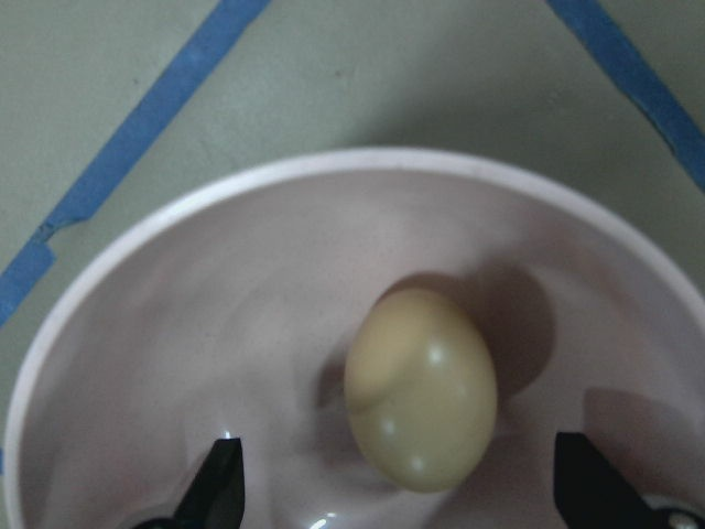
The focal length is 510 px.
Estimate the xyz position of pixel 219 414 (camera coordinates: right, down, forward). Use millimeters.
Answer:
(-43, 47, 160)

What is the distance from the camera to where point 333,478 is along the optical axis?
170mm

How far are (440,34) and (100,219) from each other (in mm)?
114

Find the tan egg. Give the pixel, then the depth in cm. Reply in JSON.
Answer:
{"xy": [419, 386], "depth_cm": 13.4}

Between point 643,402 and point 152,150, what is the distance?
5.72 inches

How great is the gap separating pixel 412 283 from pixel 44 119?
0.386 ft

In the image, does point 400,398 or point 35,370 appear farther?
point 400,398

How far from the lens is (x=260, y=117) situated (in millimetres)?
147

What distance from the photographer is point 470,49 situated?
14.2cm

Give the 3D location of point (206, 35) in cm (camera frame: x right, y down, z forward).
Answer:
(-4.1, -6.4, 14.1)

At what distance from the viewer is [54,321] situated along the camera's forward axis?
0.095m

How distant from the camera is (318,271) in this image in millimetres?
151

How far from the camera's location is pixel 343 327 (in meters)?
0.160

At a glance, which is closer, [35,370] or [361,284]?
[35,370]

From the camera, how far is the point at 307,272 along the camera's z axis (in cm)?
15.1

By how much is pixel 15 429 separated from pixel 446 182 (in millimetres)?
97

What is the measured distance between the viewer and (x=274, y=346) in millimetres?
160

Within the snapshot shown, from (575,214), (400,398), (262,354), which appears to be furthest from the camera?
(262,354)
